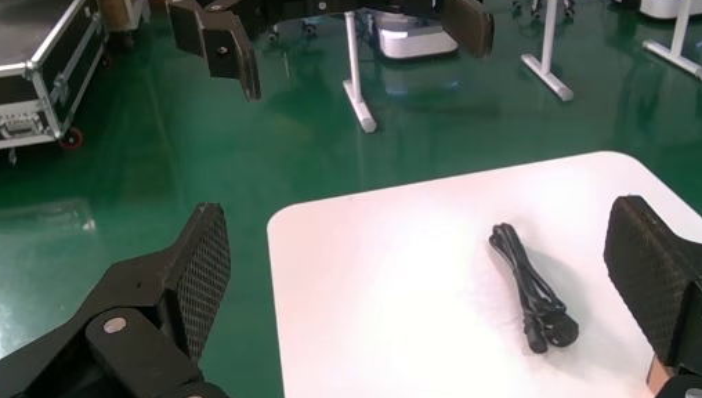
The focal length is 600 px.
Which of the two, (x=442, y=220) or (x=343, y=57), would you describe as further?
(x=343, y=57)

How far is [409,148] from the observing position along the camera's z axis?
2498 millimetres

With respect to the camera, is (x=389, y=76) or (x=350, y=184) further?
(x=389, y=76)

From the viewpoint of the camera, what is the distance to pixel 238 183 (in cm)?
236.7

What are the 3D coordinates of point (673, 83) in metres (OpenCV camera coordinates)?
(1.568, -0.561, 2.836)

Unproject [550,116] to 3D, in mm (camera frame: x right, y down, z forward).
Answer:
(892, -367, 2642)

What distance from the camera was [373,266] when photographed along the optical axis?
791mm

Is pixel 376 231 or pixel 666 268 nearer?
pixel 666 268

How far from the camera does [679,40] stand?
9.852 ft

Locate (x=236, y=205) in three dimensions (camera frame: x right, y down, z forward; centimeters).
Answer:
(-41.8, 2.2, 224.7)

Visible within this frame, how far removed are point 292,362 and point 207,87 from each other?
2.670 m

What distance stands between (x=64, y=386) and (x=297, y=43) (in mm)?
3638

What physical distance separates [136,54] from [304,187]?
73.11 inches

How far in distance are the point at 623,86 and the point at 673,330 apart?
3.069m

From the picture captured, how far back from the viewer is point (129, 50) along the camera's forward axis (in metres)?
3.645

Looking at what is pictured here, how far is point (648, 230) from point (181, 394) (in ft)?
0.332

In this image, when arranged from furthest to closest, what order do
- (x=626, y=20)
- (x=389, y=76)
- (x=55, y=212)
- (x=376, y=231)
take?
(x=626, y=20) > (x=389, y=76) > (x=55, y=212) > (x=376, y=231)

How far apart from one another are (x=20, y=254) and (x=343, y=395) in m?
1.822

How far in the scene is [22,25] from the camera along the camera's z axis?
264.0cm

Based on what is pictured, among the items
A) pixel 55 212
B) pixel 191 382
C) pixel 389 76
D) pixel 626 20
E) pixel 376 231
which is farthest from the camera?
pixel 626 20

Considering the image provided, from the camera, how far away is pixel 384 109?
9.249ft

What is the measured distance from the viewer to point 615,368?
62.9 centimetres

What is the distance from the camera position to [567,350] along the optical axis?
654mm
